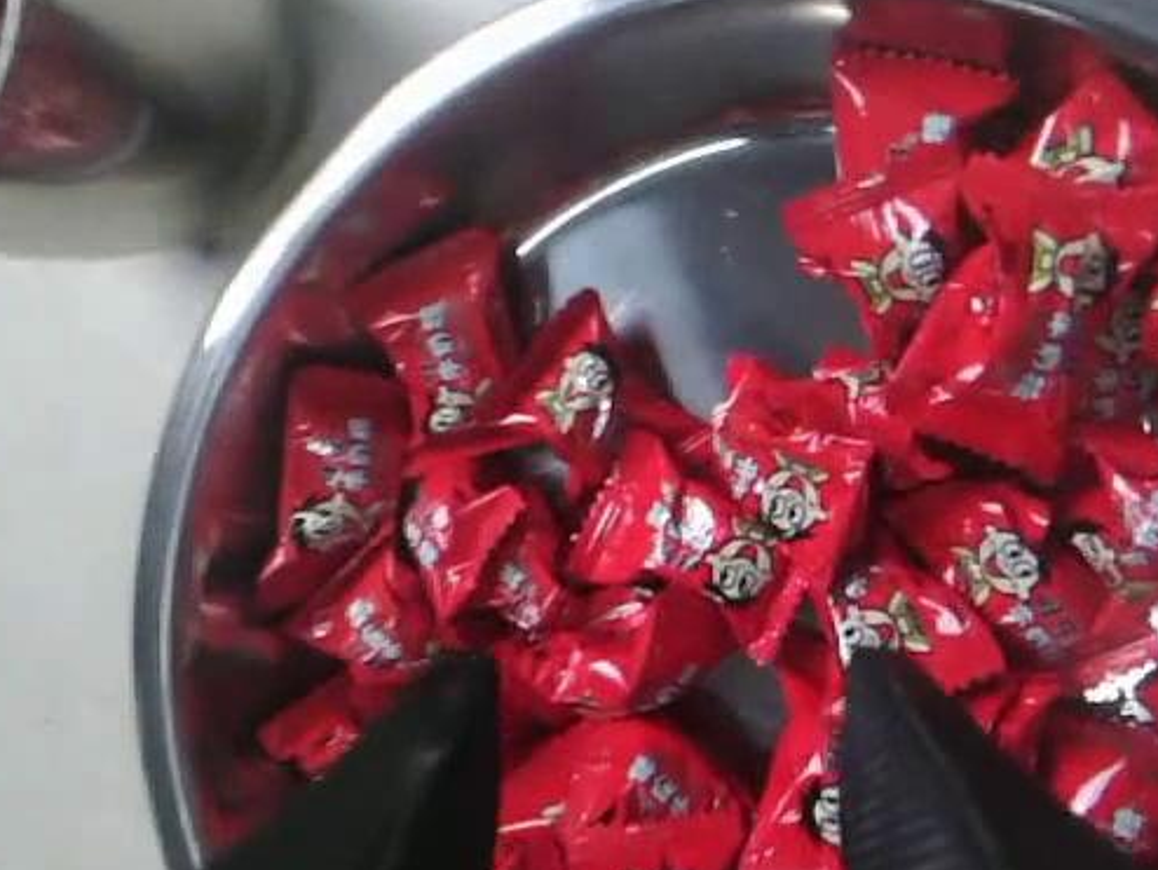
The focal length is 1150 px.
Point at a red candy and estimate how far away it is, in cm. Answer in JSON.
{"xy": [345, 413], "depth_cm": 21.4}
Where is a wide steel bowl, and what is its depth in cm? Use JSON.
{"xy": [631, 120], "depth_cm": 20.2}
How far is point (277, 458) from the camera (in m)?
0.214
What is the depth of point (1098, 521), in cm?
18.3
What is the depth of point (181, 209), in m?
0.214
